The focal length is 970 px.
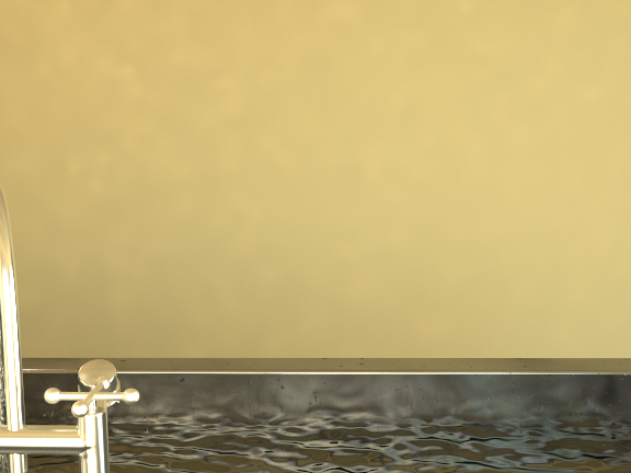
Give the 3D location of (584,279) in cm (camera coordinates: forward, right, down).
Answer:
(430, 116, 19)

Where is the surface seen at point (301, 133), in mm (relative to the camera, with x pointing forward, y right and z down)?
(4260, -61, -455)

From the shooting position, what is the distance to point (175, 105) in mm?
4268

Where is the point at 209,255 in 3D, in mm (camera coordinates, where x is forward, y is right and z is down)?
(4360, -477, 86)

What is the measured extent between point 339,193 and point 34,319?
1.53 m

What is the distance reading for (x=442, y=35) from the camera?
4172 millimetres

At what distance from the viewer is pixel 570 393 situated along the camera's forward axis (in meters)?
1.93

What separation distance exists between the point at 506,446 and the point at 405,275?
2.50 m

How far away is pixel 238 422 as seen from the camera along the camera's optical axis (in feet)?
6.46

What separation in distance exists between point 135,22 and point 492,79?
5.15 ft

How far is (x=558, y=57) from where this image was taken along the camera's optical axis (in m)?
4.16

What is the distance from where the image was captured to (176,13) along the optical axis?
13.8 feet

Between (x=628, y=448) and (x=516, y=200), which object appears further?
(x=516, y=200)

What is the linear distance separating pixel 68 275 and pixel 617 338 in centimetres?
246

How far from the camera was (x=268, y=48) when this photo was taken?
4.21 m

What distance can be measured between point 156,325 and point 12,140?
42.0 inches

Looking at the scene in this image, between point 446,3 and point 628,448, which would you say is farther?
point 446,3

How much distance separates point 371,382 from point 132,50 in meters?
2.72

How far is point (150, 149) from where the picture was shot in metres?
4.30

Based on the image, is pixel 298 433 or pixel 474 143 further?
pixel 474 143

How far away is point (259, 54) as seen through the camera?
4219mm
